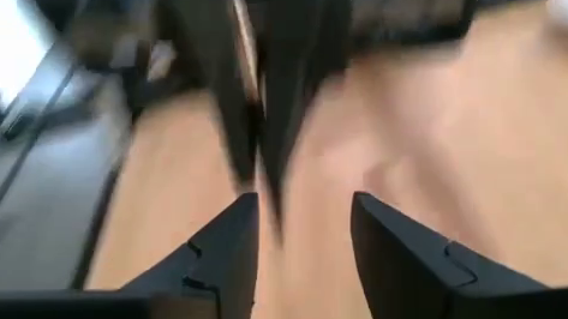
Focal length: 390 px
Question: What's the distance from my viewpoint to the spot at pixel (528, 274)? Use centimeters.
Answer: about 30.6 cm

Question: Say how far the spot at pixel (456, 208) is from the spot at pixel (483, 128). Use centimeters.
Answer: about 10.4 cm

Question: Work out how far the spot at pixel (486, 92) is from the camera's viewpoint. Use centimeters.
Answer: about 43.8 cm

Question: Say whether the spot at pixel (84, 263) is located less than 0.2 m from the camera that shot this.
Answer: no

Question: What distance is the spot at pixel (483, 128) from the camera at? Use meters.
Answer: about 0.408 m

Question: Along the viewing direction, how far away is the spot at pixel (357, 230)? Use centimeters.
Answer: about 10.1 cm

